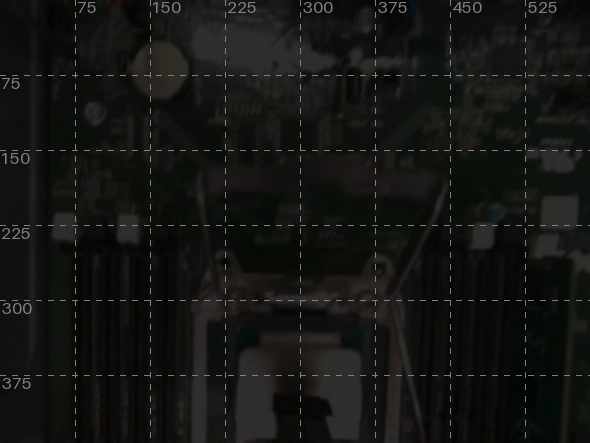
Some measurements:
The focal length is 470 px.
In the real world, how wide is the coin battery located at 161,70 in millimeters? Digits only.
21
